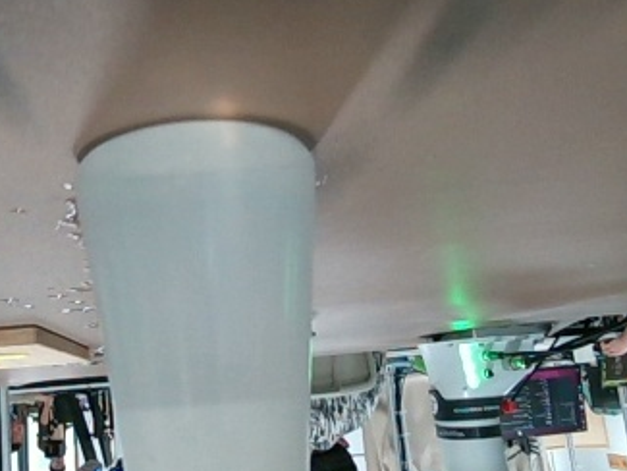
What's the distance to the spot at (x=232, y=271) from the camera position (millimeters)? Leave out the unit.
190
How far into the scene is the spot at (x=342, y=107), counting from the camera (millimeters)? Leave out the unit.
198
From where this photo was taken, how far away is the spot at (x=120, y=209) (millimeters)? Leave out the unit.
196
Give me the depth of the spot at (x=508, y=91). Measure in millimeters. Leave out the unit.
201
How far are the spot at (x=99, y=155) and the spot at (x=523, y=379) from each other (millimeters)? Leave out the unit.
1306
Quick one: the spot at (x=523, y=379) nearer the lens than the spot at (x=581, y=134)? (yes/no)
No.
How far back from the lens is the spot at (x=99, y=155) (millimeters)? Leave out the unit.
200
